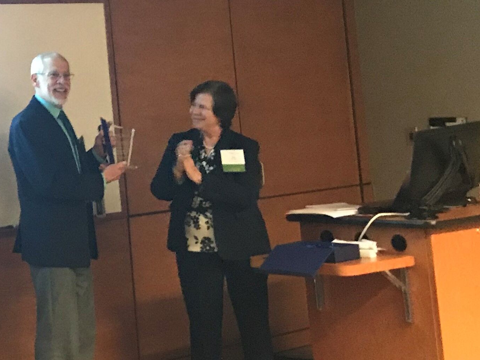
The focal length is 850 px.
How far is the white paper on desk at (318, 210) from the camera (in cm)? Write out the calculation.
Edge pixels: (286, 214), (359, 207)
Physical size ≈ 32.0 cm
Apparent size = sqrt((359 - 286)^2 + (214 - 207)^2) = 73 px
Distance from the camera = focal length * physical size / apparent size = 850 * 32.0 / 73 = 372.6 cm
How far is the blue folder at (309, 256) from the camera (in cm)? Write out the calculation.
Edge pixels: (265, 258), (359, 258)
Physical size ≈ 36.7 cm
Apparent size = 359 - 265 = 94 px
Distance from the camera = focal length * physical size / apparent size = 850 * 36.7 / 94 = 331.9 cm
